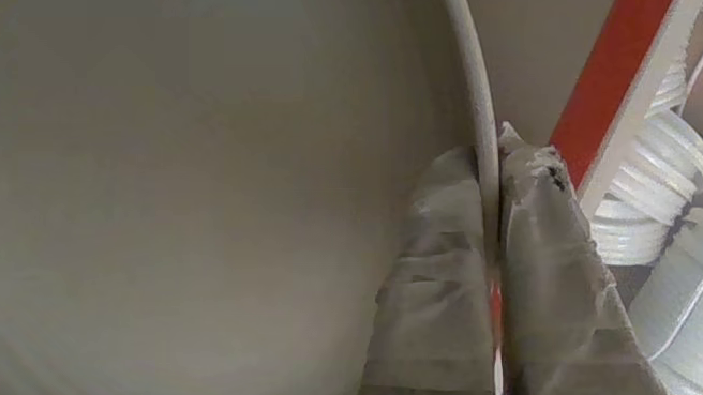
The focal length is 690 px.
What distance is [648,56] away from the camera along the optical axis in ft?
0.349

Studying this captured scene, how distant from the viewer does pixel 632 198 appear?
0.316 meters

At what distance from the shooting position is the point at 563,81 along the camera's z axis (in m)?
0.116

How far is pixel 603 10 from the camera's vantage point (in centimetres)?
10.9

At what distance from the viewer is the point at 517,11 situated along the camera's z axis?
0.120 m

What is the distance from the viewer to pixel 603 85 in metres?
0.111

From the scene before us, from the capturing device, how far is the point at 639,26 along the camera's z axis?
0.106m

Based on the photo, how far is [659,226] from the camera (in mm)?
316

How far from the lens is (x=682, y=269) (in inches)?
12.16
